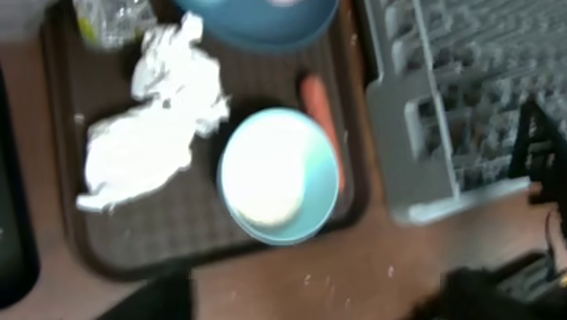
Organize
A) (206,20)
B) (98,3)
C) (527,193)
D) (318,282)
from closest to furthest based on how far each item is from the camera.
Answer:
(98,3) < (206,20) < (318,282) < (527,193)

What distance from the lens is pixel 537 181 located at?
1.275 ft

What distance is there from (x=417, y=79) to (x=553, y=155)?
15.0cm

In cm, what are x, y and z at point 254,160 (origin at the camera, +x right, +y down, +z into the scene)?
(-2.7, 0.0, 41.4)

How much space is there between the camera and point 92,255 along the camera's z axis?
34.8 centimetres

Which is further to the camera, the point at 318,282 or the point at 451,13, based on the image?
the point at 451,13

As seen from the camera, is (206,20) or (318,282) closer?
(206,20)

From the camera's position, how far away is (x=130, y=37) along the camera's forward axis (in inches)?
14.74

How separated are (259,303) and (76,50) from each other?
276 mm

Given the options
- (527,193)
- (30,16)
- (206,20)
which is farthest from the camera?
(527,193)

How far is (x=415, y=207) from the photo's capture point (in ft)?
1.571

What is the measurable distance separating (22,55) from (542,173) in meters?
0.454

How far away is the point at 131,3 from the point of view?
1.232 feet

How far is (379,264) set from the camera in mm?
485

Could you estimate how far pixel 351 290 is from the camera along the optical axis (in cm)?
46.3

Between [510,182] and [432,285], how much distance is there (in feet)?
0.613

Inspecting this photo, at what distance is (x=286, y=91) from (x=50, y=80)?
0.215 m

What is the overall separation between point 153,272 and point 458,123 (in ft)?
1.369

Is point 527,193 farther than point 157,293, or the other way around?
point 527,193

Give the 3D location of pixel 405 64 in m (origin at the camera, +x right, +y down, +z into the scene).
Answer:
(0.135, -0.105, 0.458)

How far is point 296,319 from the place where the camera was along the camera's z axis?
1.404ft

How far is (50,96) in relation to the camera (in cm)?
34.8

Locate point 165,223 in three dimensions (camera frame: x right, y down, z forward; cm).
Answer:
(-10.0, 5.4, 37.7)
